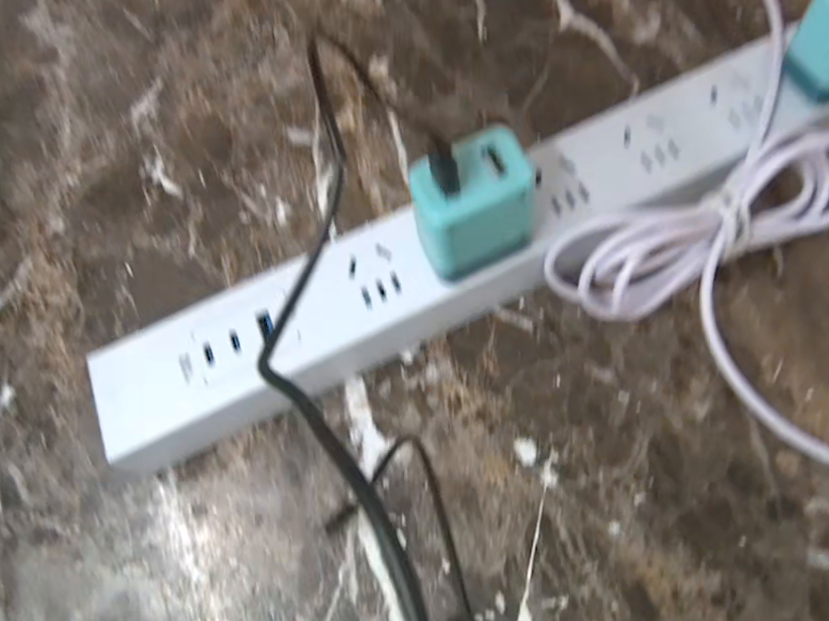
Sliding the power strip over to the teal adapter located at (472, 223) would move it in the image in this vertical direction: up.
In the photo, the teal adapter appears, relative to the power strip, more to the right.
